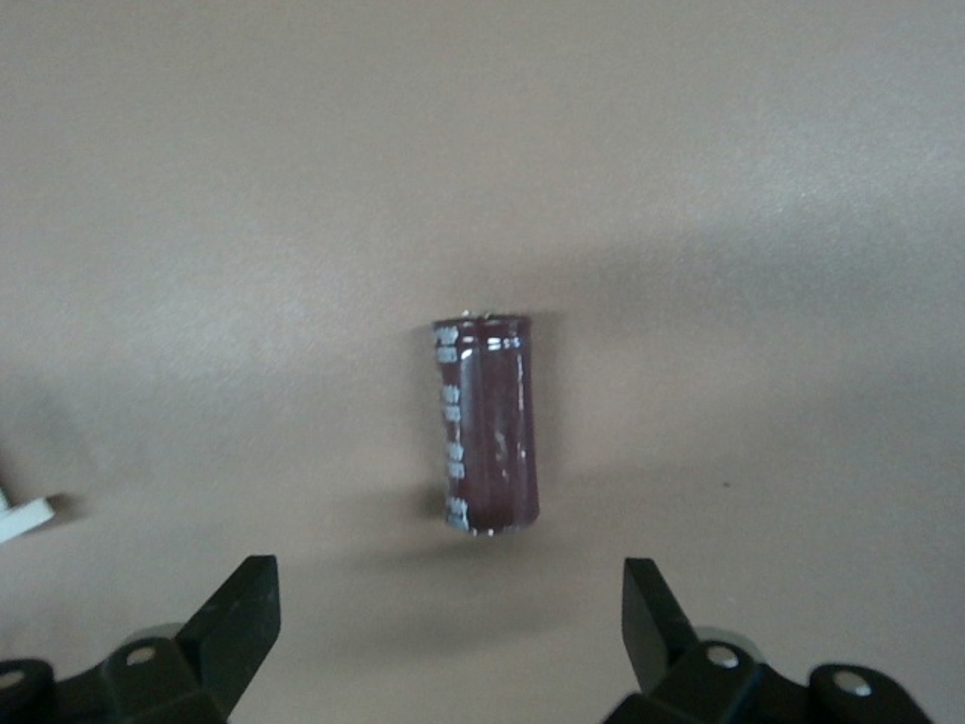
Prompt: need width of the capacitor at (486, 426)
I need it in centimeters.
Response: 2.5 cm

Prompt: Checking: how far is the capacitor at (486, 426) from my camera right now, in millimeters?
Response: 162 mm.

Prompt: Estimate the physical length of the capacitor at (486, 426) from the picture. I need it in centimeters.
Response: around 6.2 cm

